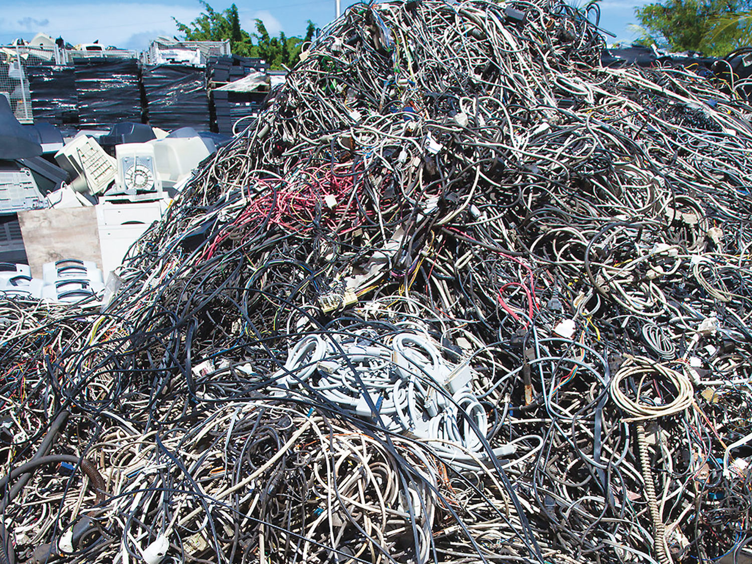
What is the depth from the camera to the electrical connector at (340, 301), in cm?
222.5
